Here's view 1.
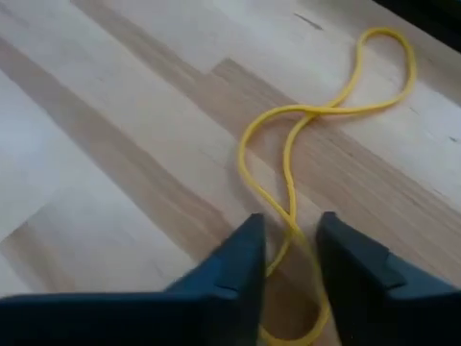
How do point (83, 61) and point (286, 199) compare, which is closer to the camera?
point (286, 199)
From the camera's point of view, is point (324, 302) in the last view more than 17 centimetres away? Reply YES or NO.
NO
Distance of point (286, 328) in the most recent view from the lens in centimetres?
about 9.8 centimetres
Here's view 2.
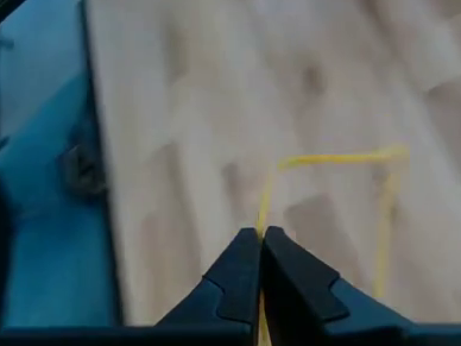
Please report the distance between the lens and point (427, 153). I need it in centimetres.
about 29.0 centimetres
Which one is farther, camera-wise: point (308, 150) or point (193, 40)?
point (193, 40)
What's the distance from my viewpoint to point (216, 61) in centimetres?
about 41.6 centimetres
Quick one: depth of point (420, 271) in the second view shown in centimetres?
about 27.0 centimetres
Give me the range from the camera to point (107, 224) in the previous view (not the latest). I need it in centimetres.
about 11.5 centimetres
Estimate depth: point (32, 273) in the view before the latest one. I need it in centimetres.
about 11.2 centimetres
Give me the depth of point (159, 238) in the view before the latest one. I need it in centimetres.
about 11.2 centimetres
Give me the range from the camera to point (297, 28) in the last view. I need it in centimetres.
about 37.8 centimetres
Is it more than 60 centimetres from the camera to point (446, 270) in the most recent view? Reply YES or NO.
NO
